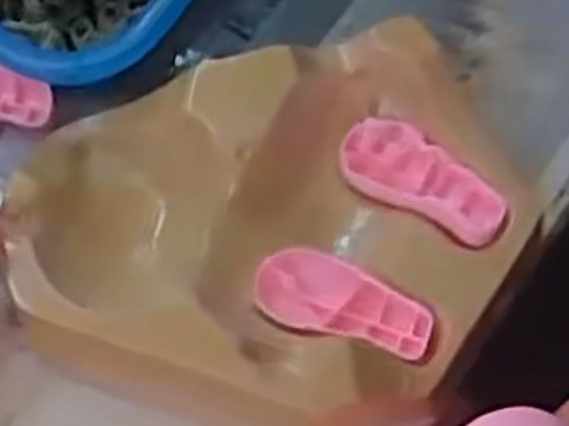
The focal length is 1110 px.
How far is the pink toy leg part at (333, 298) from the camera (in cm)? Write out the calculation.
Endpoints: (254, 277), (434, 326)
Physical span ≈ 7.0 cm
Span in the image = √((434 - 254)² + (326 - 277)²) = 187 px
Distance from the camera = focal length × physical span / span in the image = 1110 × 7.0 / 187 = 41.6 cm
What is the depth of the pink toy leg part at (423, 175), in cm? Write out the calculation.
Endpoints: (343, 138), (507, 219)
Physical span ≈ 7.1 cm
Span in the image = √((507 - 343)² + (219 - 138)²) = 183 px
Distance from the camera = focal length × physical span / span in the image = 1110 × 7.1 / 183 = 43.1 cm
